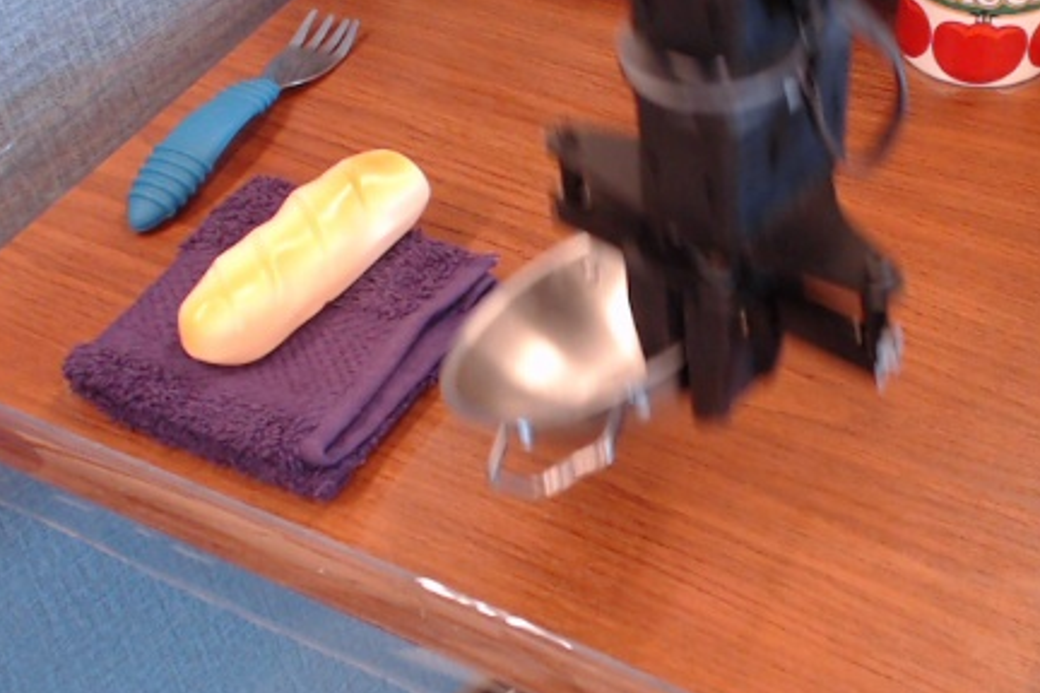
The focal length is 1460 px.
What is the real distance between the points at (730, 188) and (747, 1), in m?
0.048
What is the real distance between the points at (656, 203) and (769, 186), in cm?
2.7
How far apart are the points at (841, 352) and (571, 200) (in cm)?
8.3
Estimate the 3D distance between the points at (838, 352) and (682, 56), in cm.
8.1
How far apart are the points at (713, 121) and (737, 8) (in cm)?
2.9
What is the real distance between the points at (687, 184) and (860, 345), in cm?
5.4
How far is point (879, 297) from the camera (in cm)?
32.2
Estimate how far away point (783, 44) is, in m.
0.312
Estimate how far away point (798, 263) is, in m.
0.330
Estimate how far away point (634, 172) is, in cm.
35.4
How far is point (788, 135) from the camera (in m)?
0.331
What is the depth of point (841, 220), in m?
0.339
